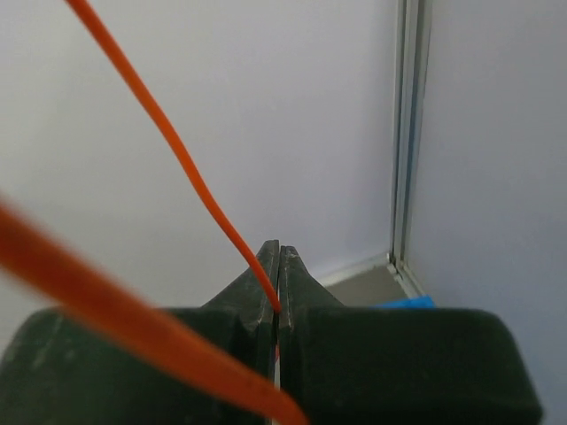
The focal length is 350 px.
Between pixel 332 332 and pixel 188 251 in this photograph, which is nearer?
pixel 332 332

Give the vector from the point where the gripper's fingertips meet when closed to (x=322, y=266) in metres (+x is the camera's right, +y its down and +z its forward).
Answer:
(0.081, 0.096, 0.586)

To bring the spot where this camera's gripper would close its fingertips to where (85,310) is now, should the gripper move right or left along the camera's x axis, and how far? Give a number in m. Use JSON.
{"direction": "left", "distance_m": 0.017}

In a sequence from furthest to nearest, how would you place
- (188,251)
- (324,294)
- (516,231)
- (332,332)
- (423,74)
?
(188,251) > (423,74) > (516,231) > (324,294) > (332,332)

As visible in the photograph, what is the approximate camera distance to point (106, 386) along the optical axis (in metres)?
0.030

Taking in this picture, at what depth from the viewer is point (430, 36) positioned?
44.1 cm

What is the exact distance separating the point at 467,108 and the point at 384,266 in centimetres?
40.2

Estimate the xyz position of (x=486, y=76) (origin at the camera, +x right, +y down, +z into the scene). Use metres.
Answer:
(0.219, -0.147, 0.373)

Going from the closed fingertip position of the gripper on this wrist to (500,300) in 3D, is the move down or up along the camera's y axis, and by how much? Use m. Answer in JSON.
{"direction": "down", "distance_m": 0.106}

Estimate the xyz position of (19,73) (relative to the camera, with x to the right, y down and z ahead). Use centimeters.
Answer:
(-29.1, -15.1, 37.6)

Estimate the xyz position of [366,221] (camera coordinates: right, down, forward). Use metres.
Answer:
(0.161, 0.019, 0.684)

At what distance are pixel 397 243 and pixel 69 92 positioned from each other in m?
0.620

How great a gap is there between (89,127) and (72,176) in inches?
3.12

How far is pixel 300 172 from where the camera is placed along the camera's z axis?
0.563 m

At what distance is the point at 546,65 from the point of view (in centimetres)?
30.3

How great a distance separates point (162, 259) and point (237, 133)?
26.6cm

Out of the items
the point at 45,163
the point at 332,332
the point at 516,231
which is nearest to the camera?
the point at 332,332

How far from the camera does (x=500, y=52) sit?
1.137ft

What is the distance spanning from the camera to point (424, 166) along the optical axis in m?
0.560

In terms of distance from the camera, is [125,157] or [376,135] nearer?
[125,157]

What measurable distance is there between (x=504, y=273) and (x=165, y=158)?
0.483 metres

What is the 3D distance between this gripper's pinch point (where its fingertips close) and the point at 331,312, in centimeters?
11.5

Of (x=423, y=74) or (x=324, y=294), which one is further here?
(x=423, y=74)

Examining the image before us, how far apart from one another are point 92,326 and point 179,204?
527mm

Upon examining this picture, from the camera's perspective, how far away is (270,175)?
55.1 centimetres

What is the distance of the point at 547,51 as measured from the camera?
11.79 inches

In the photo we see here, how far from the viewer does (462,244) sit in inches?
20.71
